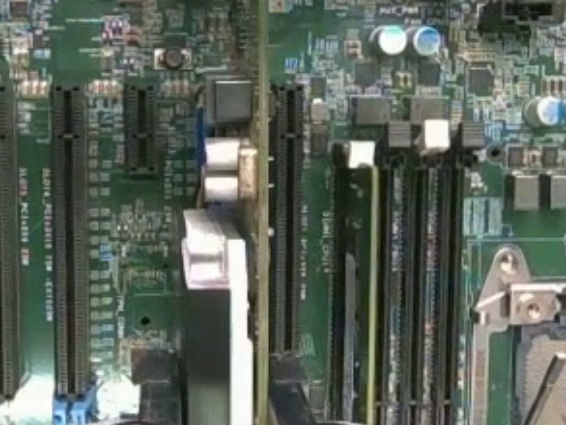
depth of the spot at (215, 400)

13.2 centimetres

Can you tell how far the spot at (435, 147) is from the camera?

21.1 centimetres

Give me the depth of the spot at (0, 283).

21.3 centimetres

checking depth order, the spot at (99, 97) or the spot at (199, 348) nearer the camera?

the spot at (199, 348)

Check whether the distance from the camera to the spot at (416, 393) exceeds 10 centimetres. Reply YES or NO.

YES

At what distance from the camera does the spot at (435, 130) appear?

21.0 centimetres

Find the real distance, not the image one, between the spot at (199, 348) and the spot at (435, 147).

10.5 centimetres

